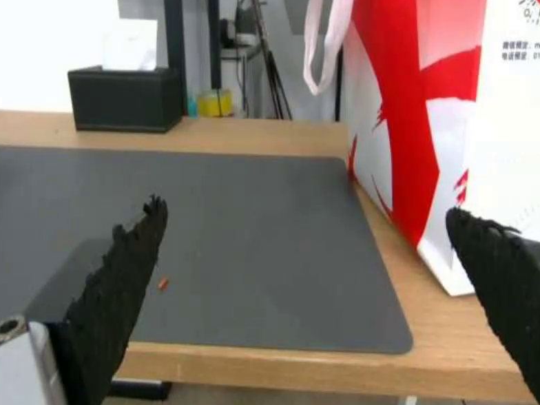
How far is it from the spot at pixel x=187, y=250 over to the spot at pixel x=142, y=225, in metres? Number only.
0.255
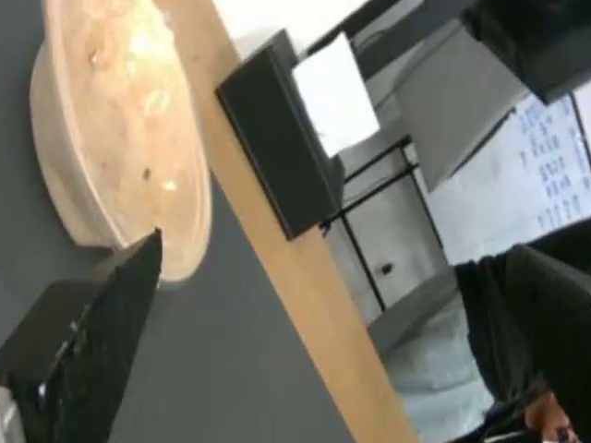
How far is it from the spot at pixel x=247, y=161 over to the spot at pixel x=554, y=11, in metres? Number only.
0.513
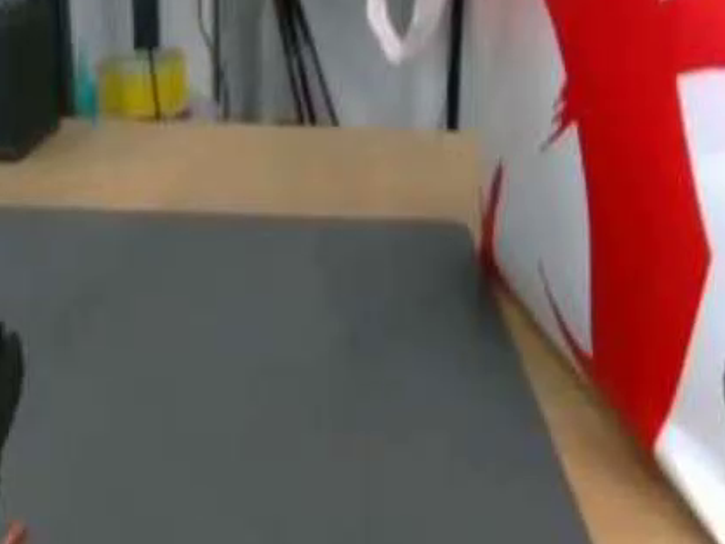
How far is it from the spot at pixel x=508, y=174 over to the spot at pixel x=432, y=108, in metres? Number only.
2.707
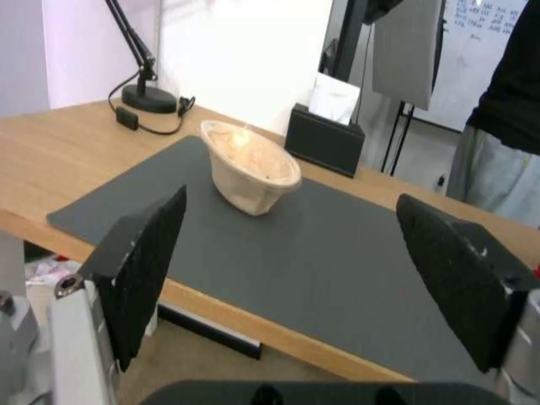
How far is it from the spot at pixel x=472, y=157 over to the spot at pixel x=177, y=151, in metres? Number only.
1.315
